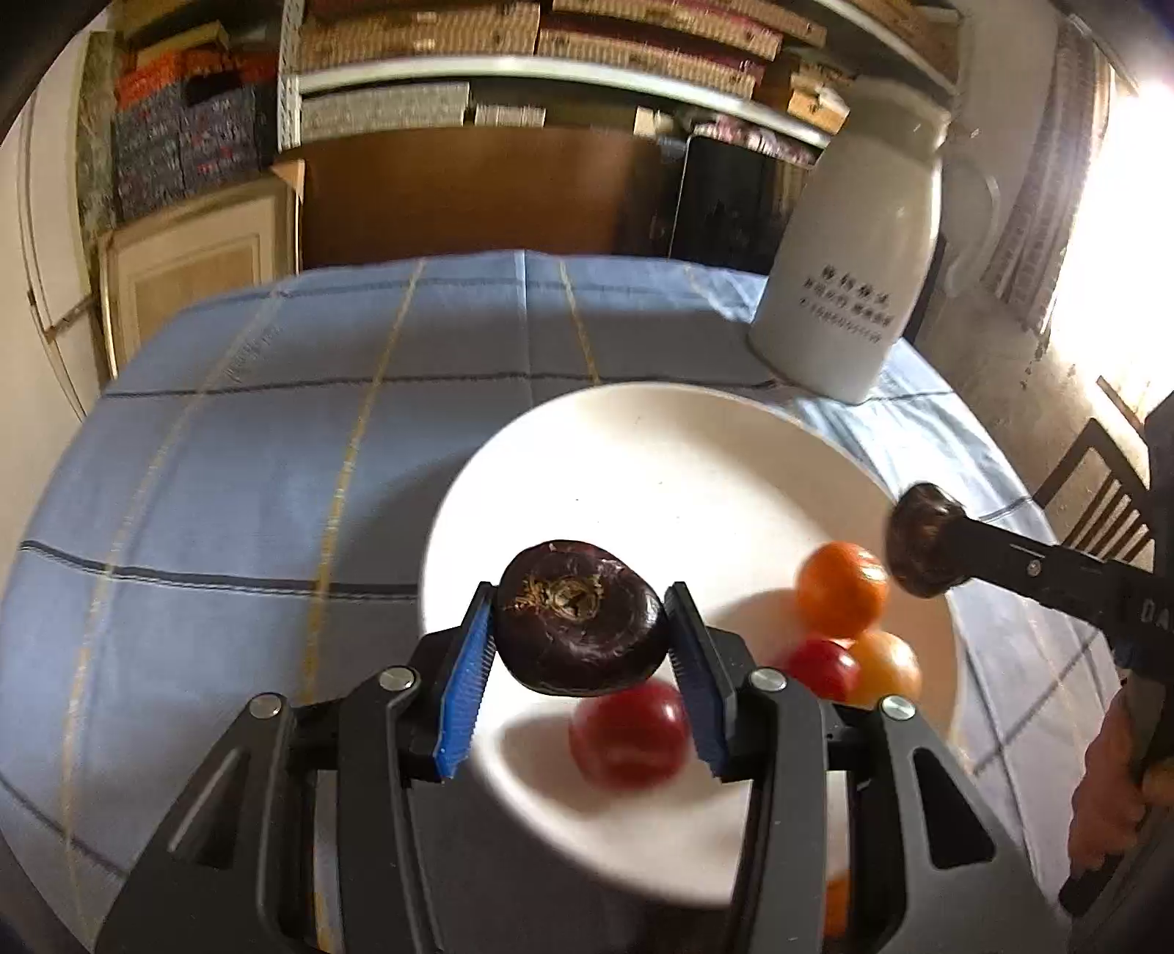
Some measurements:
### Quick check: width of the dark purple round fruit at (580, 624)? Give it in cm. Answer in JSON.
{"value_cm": 4.3}

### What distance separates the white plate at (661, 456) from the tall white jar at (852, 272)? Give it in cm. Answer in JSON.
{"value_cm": 23.1}

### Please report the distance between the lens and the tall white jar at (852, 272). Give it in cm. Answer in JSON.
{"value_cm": 28.4}

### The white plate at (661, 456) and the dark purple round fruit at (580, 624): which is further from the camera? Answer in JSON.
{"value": "white plate"}

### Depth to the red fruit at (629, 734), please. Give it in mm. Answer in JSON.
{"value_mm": 116}

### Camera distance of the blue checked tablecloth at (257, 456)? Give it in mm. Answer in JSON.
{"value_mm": 226}

